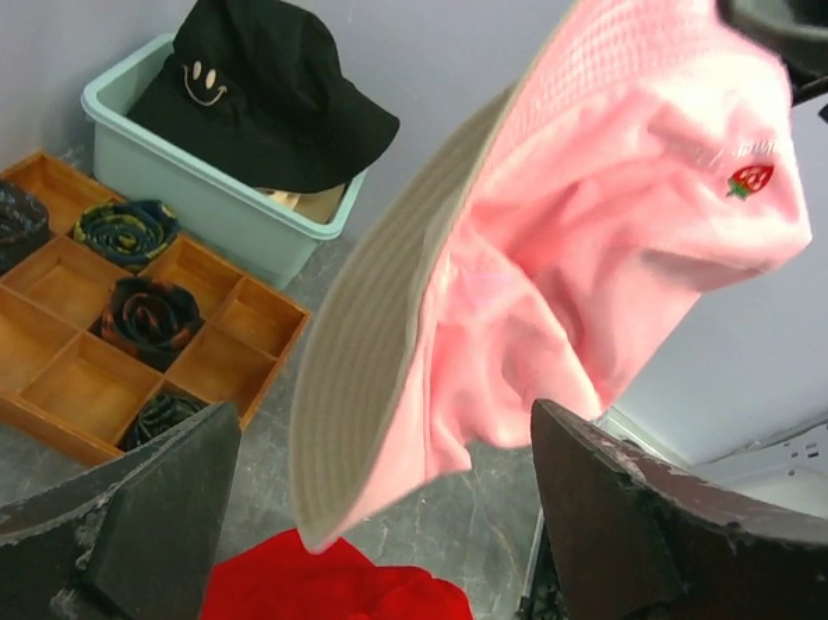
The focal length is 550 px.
(1) Is there more horizontal room between the red fabric seen at (286, 608) and the right edge of the photo than between it and the left edge?
Solution: yes
(2) Which half of the frame is the worse place to drop a tool that must not touch the part of the red fabric seen at (286, 608), left or right?
Solution: left
